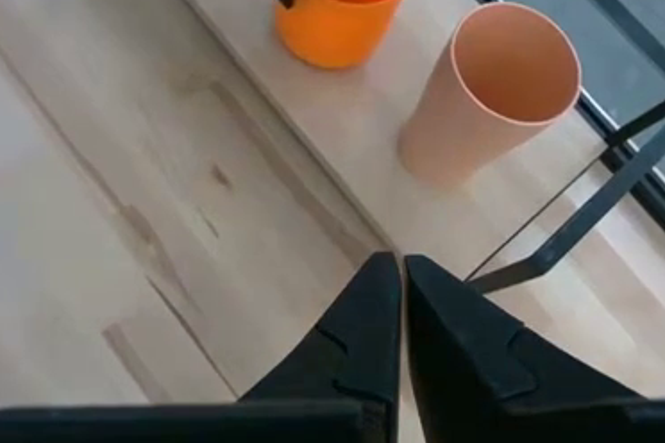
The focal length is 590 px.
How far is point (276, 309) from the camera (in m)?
0.414
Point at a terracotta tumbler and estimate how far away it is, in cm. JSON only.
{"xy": [501, 88], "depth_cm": 36.9}
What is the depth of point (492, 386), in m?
0.063
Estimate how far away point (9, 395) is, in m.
0.360
